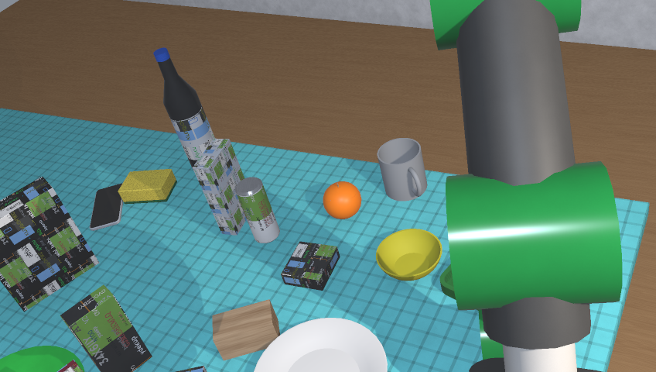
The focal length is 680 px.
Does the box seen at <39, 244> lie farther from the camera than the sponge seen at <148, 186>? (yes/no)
No
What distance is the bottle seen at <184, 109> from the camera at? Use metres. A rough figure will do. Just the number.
1.5
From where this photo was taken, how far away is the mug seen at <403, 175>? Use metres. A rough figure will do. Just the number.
1.3
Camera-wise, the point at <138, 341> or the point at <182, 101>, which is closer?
point at <138, 341>
